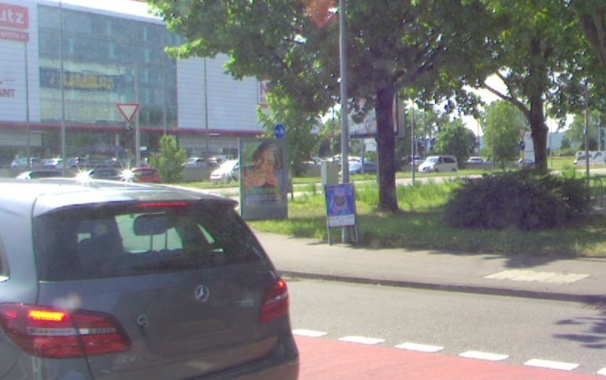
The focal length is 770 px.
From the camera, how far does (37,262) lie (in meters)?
3.84

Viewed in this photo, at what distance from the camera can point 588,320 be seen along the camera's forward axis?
336 inches

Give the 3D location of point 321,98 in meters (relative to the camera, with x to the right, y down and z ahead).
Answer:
(0.61, -2.61, 23.17)

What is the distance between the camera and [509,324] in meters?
8.39

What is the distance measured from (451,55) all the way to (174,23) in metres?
8.12

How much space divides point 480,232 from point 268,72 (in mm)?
10675

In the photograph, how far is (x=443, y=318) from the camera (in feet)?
29.4

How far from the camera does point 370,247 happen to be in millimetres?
16141

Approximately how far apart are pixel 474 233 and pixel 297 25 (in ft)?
34.8

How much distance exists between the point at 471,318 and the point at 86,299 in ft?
19.4

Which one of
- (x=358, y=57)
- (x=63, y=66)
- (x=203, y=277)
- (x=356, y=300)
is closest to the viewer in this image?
(x=203, y=277)

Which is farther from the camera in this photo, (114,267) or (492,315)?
(492,315)

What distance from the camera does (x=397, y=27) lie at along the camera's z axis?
20.0 m

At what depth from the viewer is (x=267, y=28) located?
2359 cm

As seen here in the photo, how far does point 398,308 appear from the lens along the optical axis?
31.9ft

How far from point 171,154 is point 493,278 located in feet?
206

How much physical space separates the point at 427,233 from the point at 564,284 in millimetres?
5976

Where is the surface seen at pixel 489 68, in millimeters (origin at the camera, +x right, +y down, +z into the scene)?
(6657, -4176, 26895)

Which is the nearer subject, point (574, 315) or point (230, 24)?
point (574, 315)

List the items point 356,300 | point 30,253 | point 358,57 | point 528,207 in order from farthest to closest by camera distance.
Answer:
point 358,57 > point 528,207 > point 356,300 > point 30,253

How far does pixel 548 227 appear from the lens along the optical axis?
17.5 metres

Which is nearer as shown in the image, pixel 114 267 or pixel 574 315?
pixel 114 267

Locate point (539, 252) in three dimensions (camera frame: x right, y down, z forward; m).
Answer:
(4.36, 1.11, 13.78)
